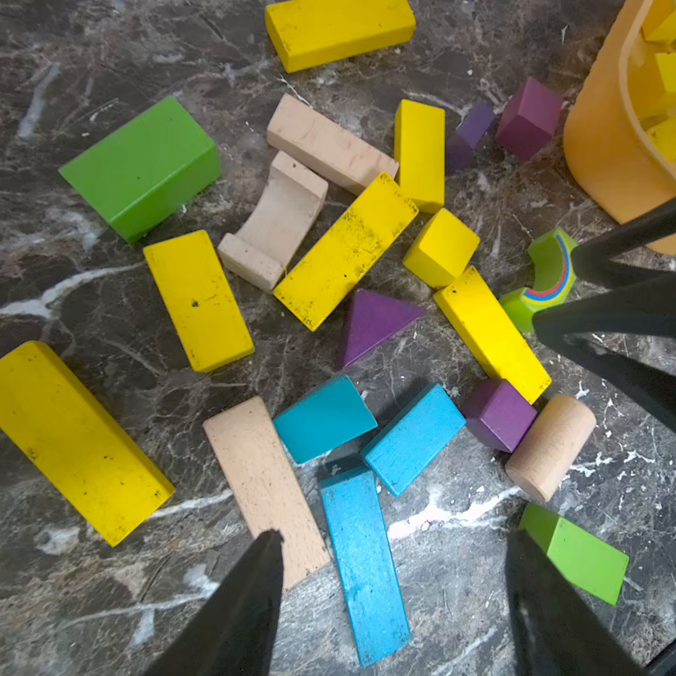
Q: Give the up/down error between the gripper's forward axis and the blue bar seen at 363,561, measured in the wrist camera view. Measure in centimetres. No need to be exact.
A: down: 10 centimetres
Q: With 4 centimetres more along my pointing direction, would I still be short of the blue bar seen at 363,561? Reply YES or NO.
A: YES
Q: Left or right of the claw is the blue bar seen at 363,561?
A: left
